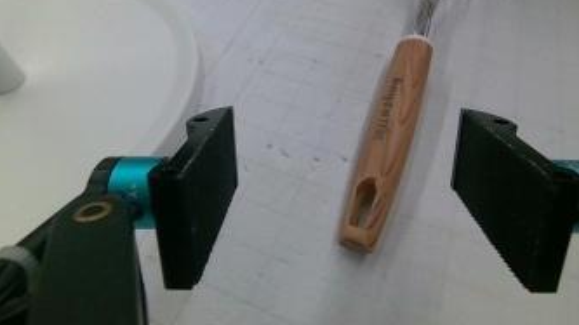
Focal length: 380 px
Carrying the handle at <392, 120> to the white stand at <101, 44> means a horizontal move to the left in the frame.
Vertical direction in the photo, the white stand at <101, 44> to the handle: down.
